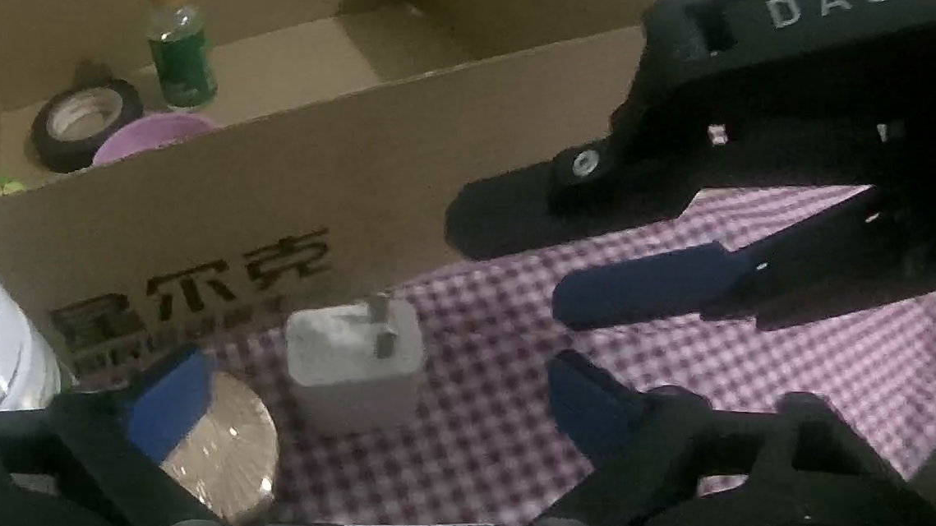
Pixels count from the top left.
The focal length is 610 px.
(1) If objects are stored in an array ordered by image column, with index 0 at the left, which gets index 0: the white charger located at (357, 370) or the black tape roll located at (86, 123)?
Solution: the black tape roll
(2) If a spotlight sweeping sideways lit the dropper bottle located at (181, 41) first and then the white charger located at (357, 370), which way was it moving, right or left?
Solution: right
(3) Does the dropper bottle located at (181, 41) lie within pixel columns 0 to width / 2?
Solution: yes
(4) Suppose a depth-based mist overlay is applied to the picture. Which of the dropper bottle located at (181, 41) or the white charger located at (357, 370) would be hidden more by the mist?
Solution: the dropper bottle
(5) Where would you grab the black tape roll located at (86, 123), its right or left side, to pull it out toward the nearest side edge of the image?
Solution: left
